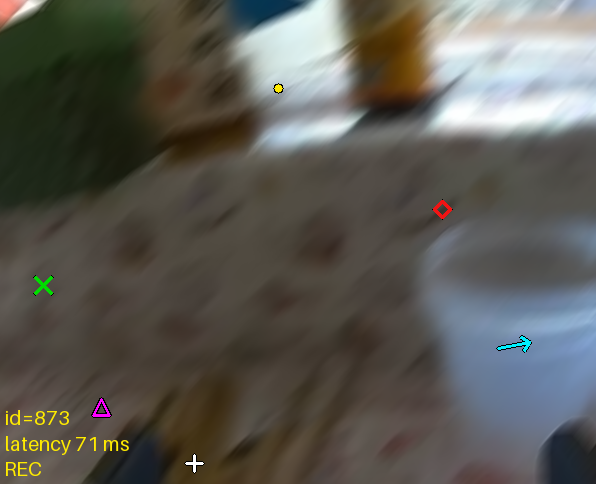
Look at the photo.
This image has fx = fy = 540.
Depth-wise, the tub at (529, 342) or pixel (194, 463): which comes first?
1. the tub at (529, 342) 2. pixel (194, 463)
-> 1
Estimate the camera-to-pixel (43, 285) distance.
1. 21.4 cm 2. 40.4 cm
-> 2
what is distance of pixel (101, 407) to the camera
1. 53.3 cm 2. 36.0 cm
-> 2
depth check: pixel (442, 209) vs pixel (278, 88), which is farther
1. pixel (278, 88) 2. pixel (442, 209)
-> 1
